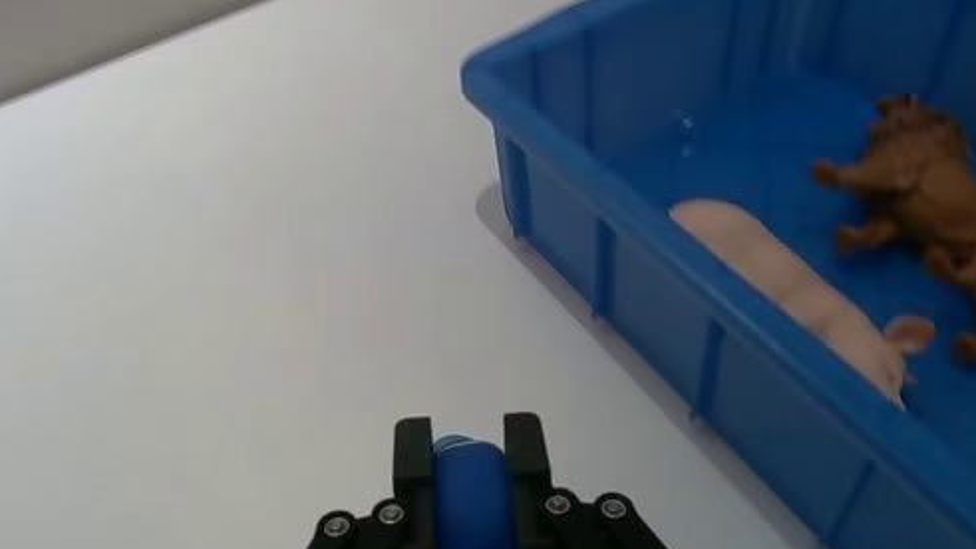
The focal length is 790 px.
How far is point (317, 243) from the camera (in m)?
0.306
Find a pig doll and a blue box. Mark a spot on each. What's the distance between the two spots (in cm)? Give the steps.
Pig doll: pixel (740, 239), depth: about 23.6 cm
Blue box: pixel (740, 64), depth: about 32.5 cm
Gap across the image: about 7.4 cm
Depth gap = 32.5 - 23.6 = 8.9 cm
Straight-line distance = sqrt(gap across the image^2 + depth gap^2) = sqrt(7.4^2 + 8.9^2) = 11.6 cm
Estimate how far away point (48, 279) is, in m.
0.306
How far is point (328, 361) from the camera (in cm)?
26.5
